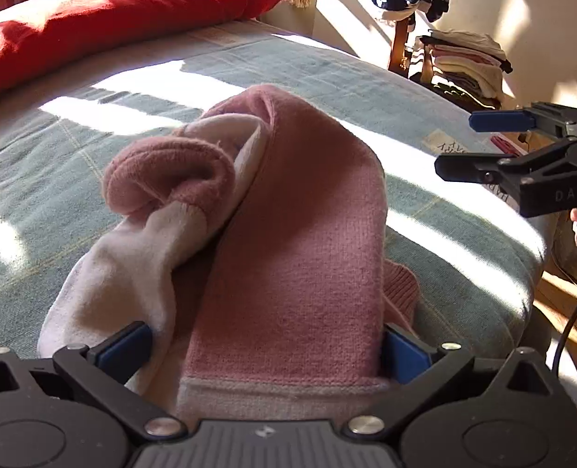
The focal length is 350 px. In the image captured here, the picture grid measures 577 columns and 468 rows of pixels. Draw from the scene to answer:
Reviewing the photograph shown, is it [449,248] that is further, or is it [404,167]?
[404,167]

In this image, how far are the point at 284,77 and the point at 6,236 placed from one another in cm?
46.9

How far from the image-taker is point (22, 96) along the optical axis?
1.476 ft

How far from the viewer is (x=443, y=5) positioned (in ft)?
3.110

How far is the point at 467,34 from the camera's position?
3.237 ft

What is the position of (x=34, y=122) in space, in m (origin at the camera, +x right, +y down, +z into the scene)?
(-0.372, -0.170, 0.392)

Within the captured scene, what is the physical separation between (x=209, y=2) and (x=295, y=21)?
1.457 meters

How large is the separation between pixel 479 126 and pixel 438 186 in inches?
4.92

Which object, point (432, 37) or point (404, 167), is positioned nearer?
point (404, 167)

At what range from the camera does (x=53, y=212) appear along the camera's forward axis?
27.7 cm

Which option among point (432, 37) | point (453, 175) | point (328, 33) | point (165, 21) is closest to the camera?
point (453, 175)

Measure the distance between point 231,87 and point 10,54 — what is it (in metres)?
0.433

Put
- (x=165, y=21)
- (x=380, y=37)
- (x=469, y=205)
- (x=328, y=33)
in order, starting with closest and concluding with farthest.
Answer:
(x=469, y=205) → (x=165, y=21) → (x=380, y=37) → (x=328, y=33)

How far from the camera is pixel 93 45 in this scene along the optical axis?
541mm

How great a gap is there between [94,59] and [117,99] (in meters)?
0.238

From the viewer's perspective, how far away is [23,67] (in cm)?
44.2

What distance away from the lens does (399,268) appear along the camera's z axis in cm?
26.2

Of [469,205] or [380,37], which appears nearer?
[469,205]

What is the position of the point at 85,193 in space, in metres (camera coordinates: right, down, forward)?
(-0.198, -0.041, 0.298)

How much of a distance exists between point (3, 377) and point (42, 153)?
1.269 ft

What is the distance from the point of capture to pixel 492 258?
0.319 metres

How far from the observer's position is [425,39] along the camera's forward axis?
100.1 centimetres

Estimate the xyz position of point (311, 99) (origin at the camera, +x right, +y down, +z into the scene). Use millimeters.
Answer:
(35, -199, 485)
